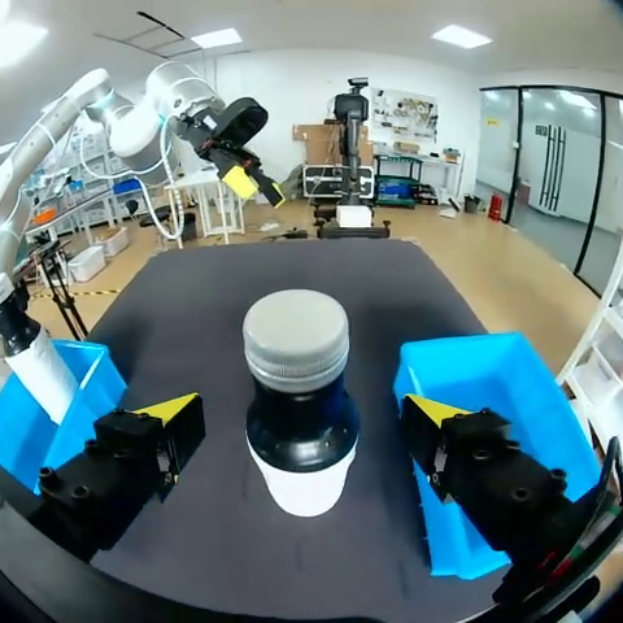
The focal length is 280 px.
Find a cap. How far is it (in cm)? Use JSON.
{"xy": [296, 330], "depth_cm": 9.5}
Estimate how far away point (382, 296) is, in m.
0.464
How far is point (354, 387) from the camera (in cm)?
31.0
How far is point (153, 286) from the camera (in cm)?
49.4
